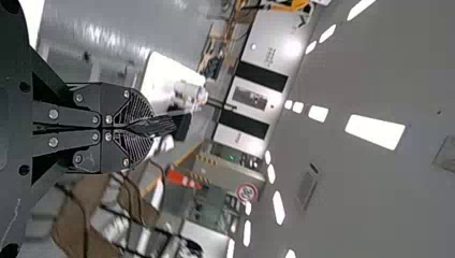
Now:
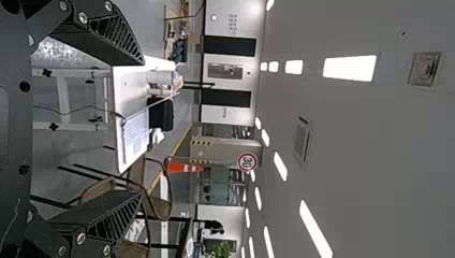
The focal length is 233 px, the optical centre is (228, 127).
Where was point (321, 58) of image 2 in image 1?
[347, 113]
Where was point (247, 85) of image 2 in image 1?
[267, 117]
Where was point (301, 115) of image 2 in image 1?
[313, 163]
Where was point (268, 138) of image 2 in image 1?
[274, 175]
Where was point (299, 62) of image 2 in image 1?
[325, 111]
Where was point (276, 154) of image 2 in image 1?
[277, 193]
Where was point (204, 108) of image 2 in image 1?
[220, 127]
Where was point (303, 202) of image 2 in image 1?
[291, 251]
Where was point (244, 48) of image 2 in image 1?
[274, 82]
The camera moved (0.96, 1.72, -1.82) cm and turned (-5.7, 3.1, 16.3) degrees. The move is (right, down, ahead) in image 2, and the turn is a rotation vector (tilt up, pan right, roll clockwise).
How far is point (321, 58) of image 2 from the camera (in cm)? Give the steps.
Same point in image 1: (347, 113)
Lens distortion: small
Without the rotation = (347, 113) rotated by (5.7, -3.1, -16.3) degrees = (322, 59)
Parallax in x = 322 − 321 = 1 px, too small to triangulate
Estimated depth ≈ 363.6 cm
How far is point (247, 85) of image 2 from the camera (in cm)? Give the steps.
Same point in image 1: (267, 117)
Lens distortion: small
Without the rotation = (267, 117) rotated by (5.7, -3.1, -16.3) degrees = (247, 85)
Parallax in x = 247 − 247 = 0 px, too small to triangulate
Estimated depth ≈ 950.5 cm
